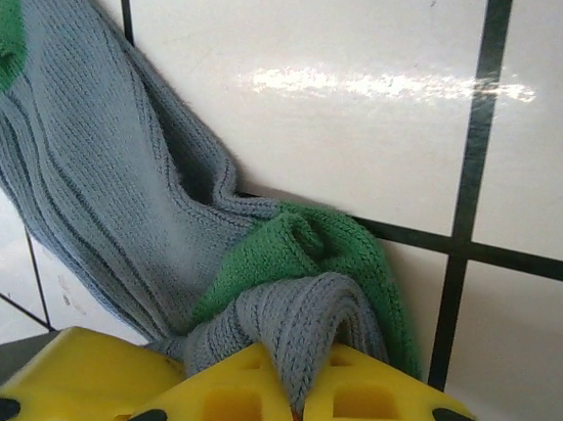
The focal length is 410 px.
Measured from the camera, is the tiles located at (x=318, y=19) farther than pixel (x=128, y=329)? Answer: no
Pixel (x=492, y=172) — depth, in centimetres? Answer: approximately 7.5 centimetres
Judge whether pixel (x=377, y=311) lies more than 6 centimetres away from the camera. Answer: yes
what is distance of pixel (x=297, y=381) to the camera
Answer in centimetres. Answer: approximately 7.0 centimetres
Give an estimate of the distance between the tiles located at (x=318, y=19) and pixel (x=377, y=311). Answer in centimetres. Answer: approximately 6.5 centimetres
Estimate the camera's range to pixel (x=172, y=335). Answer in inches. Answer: approximately 5.1 inches
